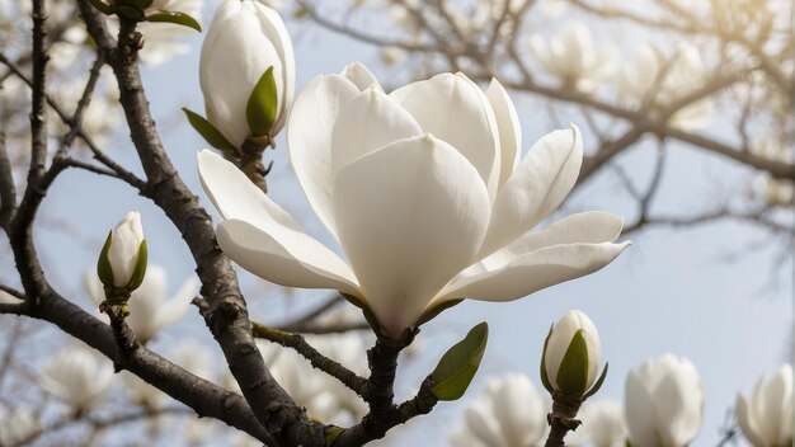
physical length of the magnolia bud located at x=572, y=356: 3.1 centimeters.
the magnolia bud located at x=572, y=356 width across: 2.0 centimeters.
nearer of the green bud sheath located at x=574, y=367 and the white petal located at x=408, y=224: The white petal.
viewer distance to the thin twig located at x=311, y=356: 44.0 centimeters.
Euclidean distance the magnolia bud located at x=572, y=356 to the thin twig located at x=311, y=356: 9.6 centimeters.
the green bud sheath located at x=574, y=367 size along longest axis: 2.4 centimeters.
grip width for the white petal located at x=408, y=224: 4.4 centimeters.
